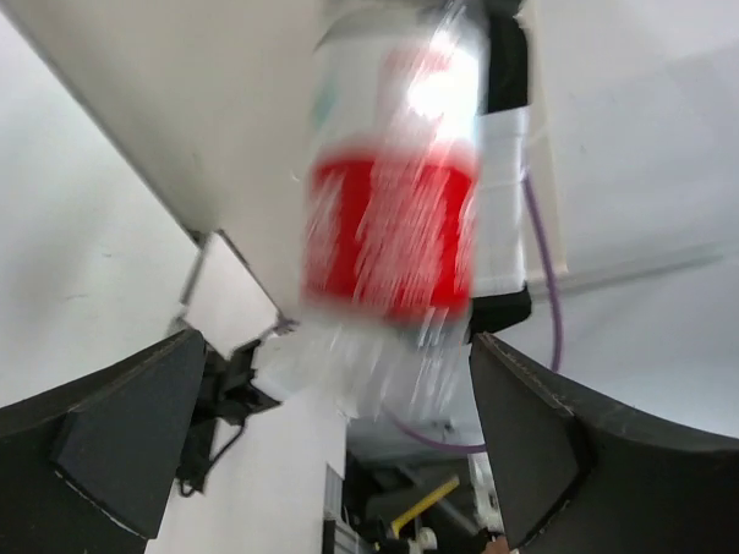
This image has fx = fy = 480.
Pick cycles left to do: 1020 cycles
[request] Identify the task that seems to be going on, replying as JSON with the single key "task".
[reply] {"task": "handling a red and white cylindrical object with the gripper"}
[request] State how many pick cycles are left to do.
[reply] 1020 cycles
[request] The blurred bottle seen at <392, 234> is how far from the camera in mm? Use a full sentence.
[reply] The range from the camera to the blurred bottle seen at <392, 234> is 147 mm.
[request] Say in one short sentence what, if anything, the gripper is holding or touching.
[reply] The gripper seems to have a blurry red and white cylindrical object between its jaws.
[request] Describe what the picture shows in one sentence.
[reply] A blurry red and white cylinder appears between two dark gripper jaws, with pale surfaces, a purple cable and some black and white equipment behind it.
